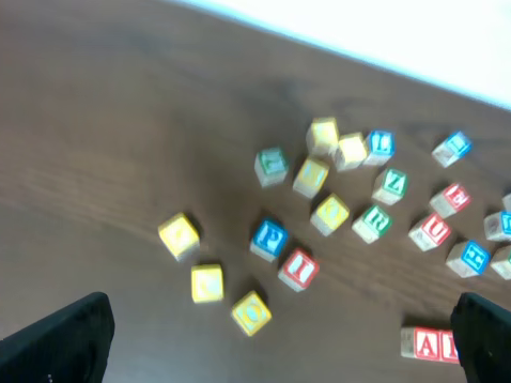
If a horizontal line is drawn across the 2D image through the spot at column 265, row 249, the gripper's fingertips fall below it.
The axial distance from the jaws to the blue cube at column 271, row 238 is 9.6 inches.
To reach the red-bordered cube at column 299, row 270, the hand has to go right.
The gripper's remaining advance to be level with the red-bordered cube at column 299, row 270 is 8.7 inches.
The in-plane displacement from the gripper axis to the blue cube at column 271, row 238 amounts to 0.4 inches left and 5.4 inches down.
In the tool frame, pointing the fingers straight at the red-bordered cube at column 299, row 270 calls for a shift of 0.8 inches right and 6.5 inches down.
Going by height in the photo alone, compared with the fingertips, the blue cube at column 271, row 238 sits higher.
